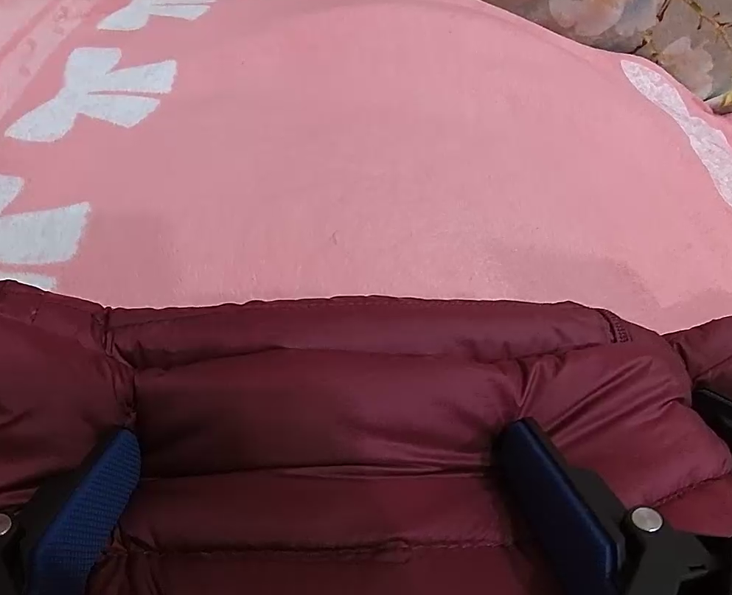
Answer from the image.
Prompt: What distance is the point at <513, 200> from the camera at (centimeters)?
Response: 24.0 cm

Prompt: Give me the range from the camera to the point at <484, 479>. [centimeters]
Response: 10.6 cm

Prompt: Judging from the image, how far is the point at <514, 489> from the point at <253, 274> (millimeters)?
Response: 121 mm

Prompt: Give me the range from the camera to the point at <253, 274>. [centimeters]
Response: 17.2 cm

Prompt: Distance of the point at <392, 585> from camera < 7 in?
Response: yes

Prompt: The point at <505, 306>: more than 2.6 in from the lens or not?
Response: yes

